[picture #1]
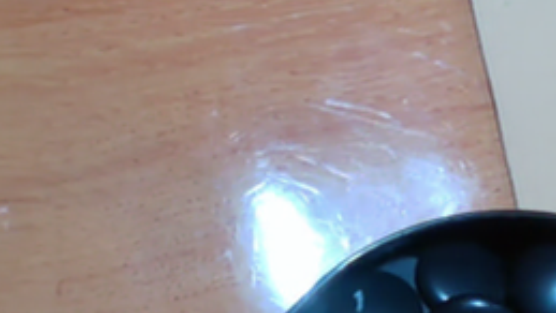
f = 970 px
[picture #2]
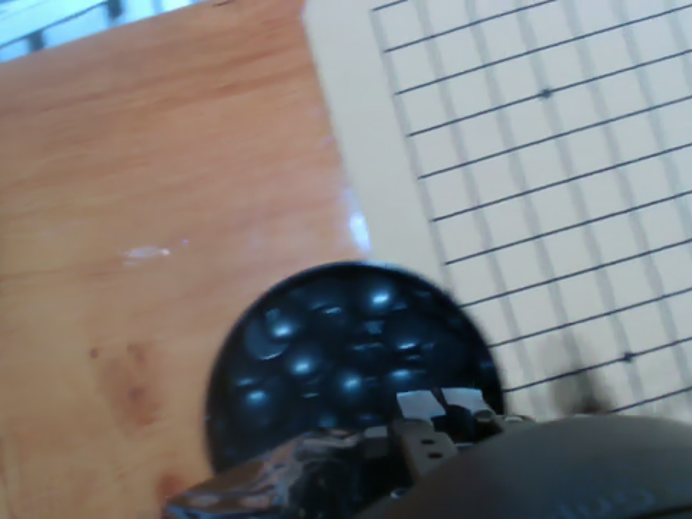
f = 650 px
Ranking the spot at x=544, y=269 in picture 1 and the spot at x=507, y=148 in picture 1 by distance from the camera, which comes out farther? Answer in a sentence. Of the two, the spot at x=544, y=269 in picture 1 and the spot at x=507, y=148 in picture 1, the farther is the spot at x=507, y=148 in picture 1.
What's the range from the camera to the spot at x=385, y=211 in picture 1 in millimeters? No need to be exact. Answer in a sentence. From where the picture was taken, the spot at x=385, y=211 in picture 1 is about 263 millimetres away.
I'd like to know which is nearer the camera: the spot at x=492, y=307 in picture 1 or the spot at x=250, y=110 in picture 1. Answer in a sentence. The nearer to the camera, of the spot at x=492, y=307 in picture 1 and the spot at x=250, y=110 in picture 1, is the spot at x=492, y=307 in picture 1.
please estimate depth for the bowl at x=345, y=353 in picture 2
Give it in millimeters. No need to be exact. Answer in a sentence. The depth at the bowl at x=345, y=353 in picture 2 is 290 millimetres.
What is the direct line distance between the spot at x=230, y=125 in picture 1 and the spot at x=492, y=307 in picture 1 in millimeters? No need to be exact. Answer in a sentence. The distance of the spot at x=230, y=125 in picture 1 from the spot at x=492, y=307 in picture 1 is about 89 millimetres.
